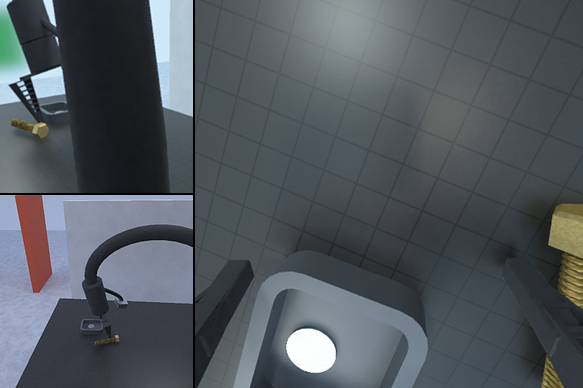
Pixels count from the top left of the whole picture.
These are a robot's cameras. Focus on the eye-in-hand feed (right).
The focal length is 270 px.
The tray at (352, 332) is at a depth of thirteen centimetres.
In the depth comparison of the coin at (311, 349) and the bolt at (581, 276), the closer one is the bolt.
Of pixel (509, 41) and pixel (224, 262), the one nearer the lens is pixel (509, 41).
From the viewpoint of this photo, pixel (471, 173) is eleven centimetres away.
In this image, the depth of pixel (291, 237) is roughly thirteen centimetres.
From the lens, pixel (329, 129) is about eleven centimetres away.
